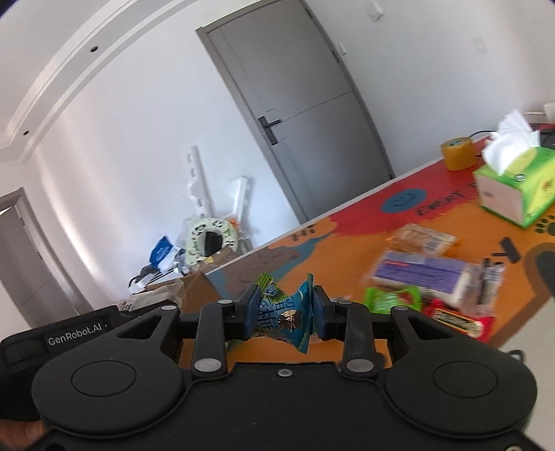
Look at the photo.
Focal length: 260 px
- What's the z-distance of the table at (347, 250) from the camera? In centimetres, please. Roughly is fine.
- 41 centimetres
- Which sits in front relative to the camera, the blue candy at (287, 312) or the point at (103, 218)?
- the blue candy at (287, 312)
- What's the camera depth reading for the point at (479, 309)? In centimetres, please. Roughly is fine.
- 17 centimetres
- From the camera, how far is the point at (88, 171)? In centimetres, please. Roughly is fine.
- 182 centimetres
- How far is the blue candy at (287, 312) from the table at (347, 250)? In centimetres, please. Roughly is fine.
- 30 centimetres
